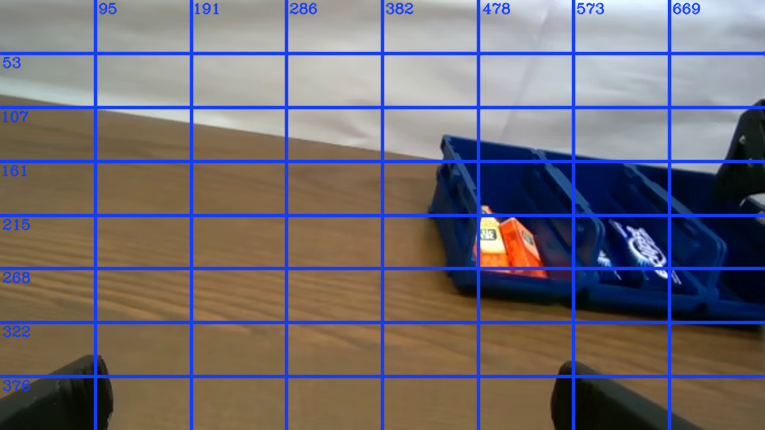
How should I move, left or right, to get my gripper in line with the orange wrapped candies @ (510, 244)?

right

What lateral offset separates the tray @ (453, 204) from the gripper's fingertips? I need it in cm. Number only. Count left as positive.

-9.8

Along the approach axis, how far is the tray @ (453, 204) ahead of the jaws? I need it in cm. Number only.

31.2

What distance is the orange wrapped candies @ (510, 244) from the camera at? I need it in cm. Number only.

40.3

